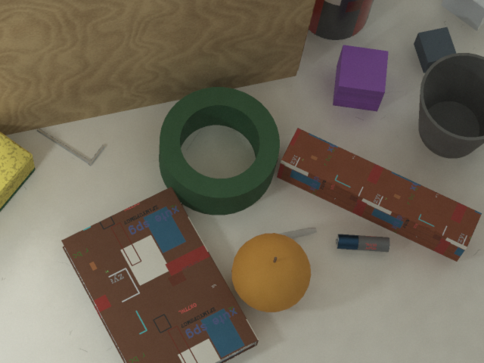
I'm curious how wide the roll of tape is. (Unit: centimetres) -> 11 cm
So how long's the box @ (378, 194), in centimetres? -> 19 cm
